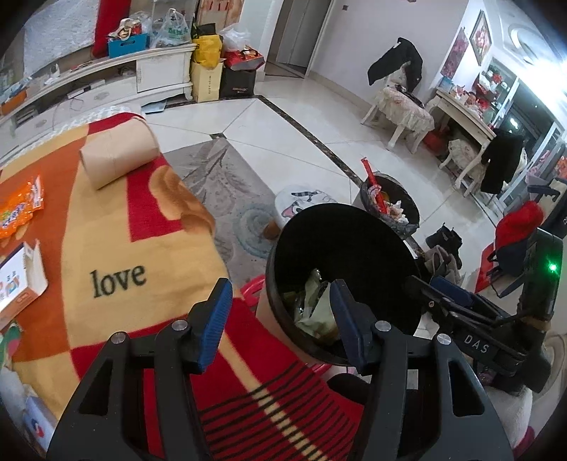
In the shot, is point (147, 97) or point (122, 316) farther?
point (147, 97)

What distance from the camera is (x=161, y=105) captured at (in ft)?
4.056

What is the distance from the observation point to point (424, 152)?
6.630ft

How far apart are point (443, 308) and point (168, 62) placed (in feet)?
5.806

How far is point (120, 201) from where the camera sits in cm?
18.4

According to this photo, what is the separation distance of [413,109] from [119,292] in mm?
1982

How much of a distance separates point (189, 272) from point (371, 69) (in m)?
2.290

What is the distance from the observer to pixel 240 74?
4.620 ft

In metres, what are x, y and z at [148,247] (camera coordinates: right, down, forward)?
(-0.116, 0.014, 0.167)

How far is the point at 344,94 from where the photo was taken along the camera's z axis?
7.676 feet

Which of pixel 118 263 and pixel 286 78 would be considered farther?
pixel 286 78

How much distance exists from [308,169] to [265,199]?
364 millimetres

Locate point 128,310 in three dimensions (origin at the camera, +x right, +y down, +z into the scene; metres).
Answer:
(-0.118, 0.061, 0.131)

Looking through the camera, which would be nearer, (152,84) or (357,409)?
(357,409)

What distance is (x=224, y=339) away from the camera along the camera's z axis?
0.472ft

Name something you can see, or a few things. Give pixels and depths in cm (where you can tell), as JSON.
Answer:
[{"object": "small white carton", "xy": [18, 280]}, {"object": "black round bin", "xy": [354, 227], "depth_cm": 30.2}, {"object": "brown paper roll", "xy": [120, 153], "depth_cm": 17.1}, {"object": "pale green wrapper", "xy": [322, 318]}, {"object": "orange snack wrapper", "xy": [18, 209]}]

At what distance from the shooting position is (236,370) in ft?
0.425

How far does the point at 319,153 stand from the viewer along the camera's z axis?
1.282 metres
